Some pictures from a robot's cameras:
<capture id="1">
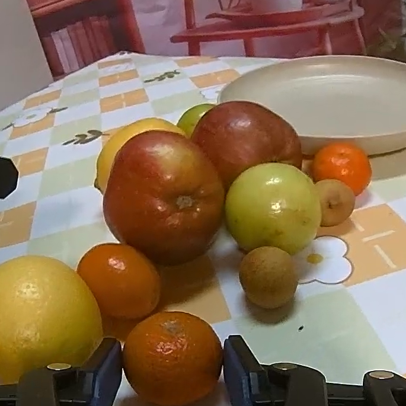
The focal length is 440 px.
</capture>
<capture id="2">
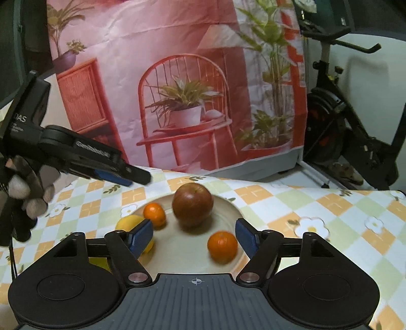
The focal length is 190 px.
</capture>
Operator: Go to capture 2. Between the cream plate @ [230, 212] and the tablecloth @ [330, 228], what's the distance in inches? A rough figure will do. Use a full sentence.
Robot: Between the cream plate @ [230, 212] and the tablecloth @ [330, 228], the distance is 6 in.
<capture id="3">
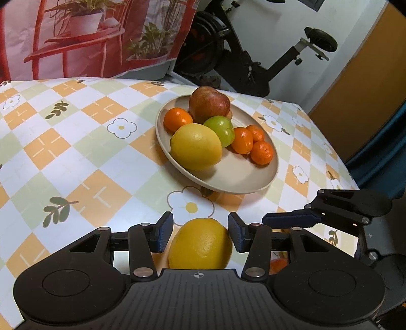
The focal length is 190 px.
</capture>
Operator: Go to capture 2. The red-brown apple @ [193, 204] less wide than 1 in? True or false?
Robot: False
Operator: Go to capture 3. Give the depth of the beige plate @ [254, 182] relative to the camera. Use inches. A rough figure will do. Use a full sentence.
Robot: The camera sees the beige plate @ [254, 182] at a depth of 10 in.
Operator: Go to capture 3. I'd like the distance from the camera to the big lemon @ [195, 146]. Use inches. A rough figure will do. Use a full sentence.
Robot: The range from the camera to the big lemon @ [195, 146] is 8 in.
